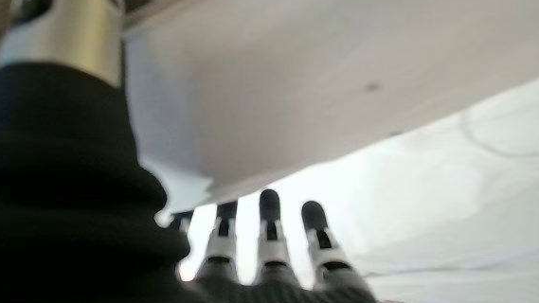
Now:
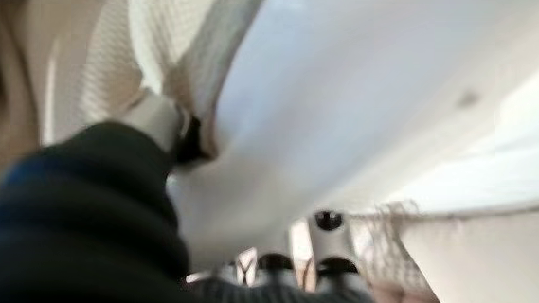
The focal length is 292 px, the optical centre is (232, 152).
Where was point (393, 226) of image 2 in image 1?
out of view
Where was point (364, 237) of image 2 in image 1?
out of view
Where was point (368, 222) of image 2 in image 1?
out of view
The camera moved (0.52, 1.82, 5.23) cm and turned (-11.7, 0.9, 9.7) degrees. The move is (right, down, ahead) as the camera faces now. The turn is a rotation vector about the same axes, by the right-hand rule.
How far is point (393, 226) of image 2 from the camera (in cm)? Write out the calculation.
In image 1: out of view, so can't triangulate
Depth ≈ 87.8 cm
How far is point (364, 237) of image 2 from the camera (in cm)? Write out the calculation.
In image 1: out of view, so can't triangulate
Depth ≈ 96.1 cm
